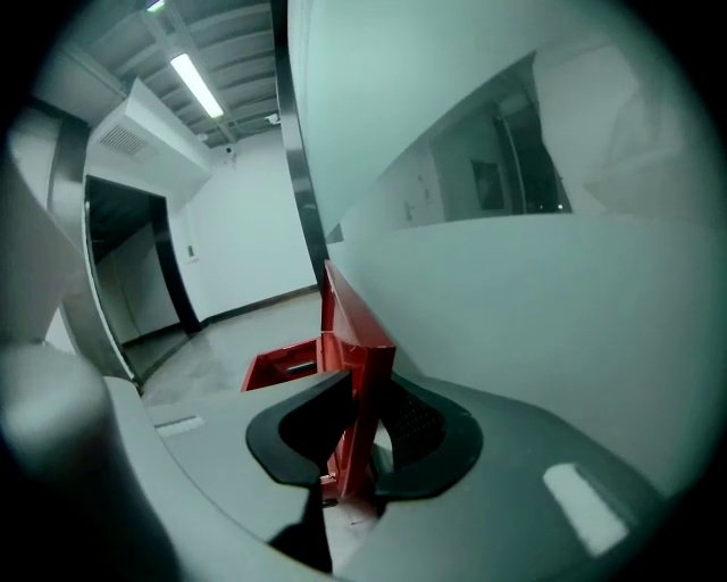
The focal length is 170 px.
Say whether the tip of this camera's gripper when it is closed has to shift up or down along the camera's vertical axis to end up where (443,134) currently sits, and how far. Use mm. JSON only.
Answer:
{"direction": "up", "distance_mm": 153}

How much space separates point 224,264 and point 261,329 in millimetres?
1535

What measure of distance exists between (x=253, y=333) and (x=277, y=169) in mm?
2533

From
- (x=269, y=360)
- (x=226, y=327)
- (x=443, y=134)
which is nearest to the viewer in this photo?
(x=443, y=134)

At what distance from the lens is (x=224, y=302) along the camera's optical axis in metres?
2.455

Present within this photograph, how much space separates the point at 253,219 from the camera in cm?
237.3

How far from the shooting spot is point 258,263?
2.535 m

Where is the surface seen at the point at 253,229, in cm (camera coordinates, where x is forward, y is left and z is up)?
(240.3, 182.7, 94.2)

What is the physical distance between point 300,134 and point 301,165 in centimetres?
20.7

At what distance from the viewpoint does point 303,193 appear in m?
0.908

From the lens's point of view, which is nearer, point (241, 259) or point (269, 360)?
point (269, 360)

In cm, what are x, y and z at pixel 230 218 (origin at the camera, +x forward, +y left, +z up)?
(224.1, 222.4, 111.3)

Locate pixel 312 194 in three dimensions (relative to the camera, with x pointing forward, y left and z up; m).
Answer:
(0.911, 0.315, 0.542)

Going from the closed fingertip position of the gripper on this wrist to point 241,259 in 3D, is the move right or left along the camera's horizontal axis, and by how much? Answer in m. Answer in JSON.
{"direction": "left", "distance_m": 2.054}

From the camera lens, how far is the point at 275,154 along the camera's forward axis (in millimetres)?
2219

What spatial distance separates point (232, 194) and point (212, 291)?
1654mm

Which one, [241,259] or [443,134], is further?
[241,259]

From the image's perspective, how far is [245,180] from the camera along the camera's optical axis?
218.5cm

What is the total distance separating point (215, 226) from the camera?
7.155 ft

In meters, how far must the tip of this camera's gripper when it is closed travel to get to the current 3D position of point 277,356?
0.436

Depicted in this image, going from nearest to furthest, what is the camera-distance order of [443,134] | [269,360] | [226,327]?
[443,134], [269,360], [226,327]

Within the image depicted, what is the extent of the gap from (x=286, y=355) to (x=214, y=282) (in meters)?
3.029

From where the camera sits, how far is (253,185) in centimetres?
225.0

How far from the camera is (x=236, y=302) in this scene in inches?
99.73

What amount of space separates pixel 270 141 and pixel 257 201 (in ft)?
3.618

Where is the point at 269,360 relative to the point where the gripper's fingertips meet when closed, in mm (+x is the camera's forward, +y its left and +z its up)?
(320, 268, -157)
